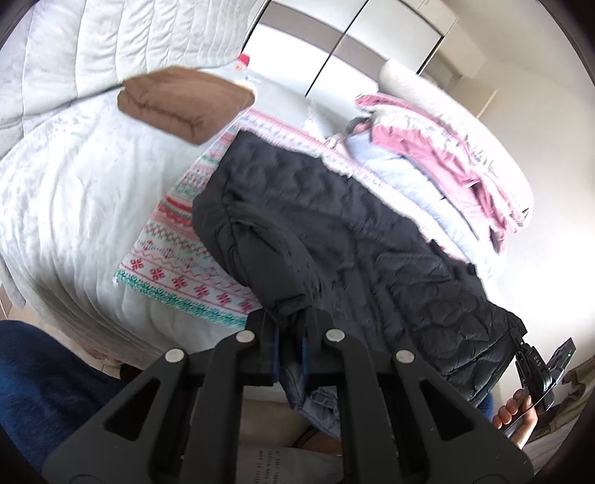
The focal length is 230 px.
1. Depth to the folded brown garment at (186, 101), please. In centimetres, please. Roughly is fine. Tell me briefly.
The camera is 35 cm from the folded brown garment at (186, 101).
2. i need the depth for the spot at (290, 258)
In centimetres, please. Roughly is fine. Tell me briefly.
About 12 cm from the camera.
3. The spot at (275, 325): more than 21 cm from the lens or not?
No
4. Which is closer to where the photo was taken from, the spot at (436, 210) or the spot at (132, 85)? Tell me briefly.
The spot at (132, 85), I think.
